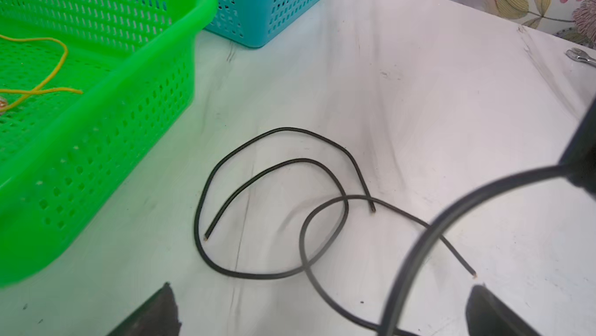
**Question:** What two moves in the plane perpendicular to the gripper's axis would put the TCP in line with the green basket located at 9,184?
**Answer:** 123 millimetres to the left, 20 millimetres up

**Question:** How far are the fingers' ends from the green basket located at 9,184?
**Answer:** ~129 millimetres

